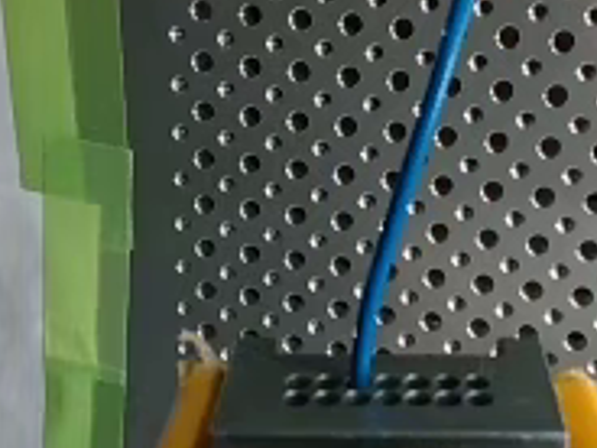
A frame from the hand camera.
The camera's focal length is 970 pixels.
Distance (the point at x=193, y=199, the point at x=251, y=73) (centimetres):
6.1
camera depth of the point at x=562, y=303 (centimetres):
38.9
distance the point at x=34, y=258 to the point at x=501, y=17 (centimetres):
23.3
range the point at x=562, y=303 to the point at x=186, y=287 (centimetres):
16.3
